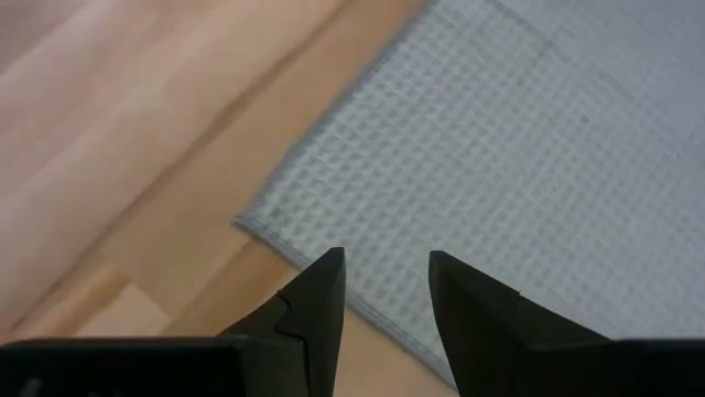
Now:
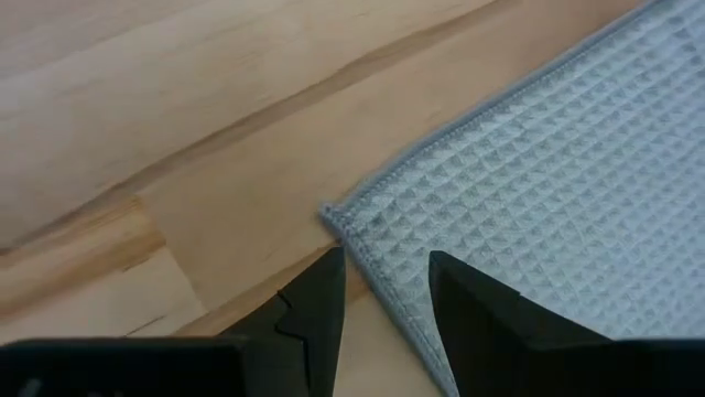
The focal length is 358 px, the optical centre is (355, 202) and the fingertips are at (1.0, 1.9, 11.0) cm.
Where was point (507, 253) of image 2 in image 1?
[390, 204]
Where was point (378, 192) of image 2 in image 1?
[270, 191]
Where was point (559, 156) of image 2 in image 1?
[408, 117]
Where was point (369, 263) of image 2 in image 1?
[281, 245]
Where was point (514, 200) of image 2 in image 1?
[384, 161]
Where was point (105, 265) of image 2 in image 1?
[90, 309]
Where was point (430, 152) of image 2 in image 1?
[301, 150]
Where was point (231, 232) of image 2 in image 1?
[174, 255]
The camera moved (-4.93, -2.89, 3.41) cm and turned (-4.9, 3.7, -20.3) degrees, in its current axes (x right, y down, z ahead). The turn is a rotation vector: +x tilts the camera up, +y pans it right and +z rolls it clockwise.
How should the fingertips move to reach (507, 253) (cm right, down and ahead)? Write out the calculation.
Same point in image 1: (390, 204)
Lens distortion: small
With the camera's turn undone = (390, 204) rotated by (4.9, -3.7, 20.3) degrees = (370, 182)
Parallax in x = 370 - 507 = -137 px
Pixels from centre = 370 - 355 = 15 px
Depth = (focal length * move right - pixels from centre * move ahead) / parallax = (358 * (-4.93) - 15 * 3.41) / (-137) = (-1764.94 - 51.15) / (-137) = -1816.09 / (-137) = 13.3 cm
Right of the camera = (x - centre x) * depth / focal length = (507 - 355) * 13.3 / 358 = 5.6 cm
Down from the camera = (y - centre y) * depth / focal length = (253 - 202) * 13.3 / 358 = 1.9 cm
Offset = (right, down, depth) - fingertips = (5.6, 1.9, 13.3) - (1.0, 1.9, 11.0) = (4.6, 0.0, 2.3) cm
Between the fingers? no
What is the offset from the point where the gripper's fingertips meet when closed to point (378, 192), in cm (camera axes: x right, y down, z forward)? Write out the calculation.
Same point in image 1: (270, 191)
Lens distortion: small
With the camera's turn undone = (270, 191) rotated by (4.9, -3.7, 20.3) degrees = (260, 127)
Parallax in x = 260 - 378 = -118 px
Pixels from centre = 260 - 355 = -95 px
Depth = (focal length * move right - pixels from centre * move ahead) / parallax = (358 * (-4.93) - (-95) * 3.41) / (-118) = (-1764.94 - (-323.95)) / (-118) = -1440.99 / (-118) = 12.2 cm
Right of the camera = (x - centre x) * depth / focal length = (378 - 355) * 12.2 / 358 = 0.8 cm
Down from the camera = (y - centre y) * depth / focal length = (192 - 202) * 12.2 / 358 = -0.3 cm
Offset = (right, down, depth) - fingertips = (0.8, -0.3, 12.2) - (1.0, 1.9, 11.0) = (-0.2, -2.2, 1.2) cm
Between the fingers? no
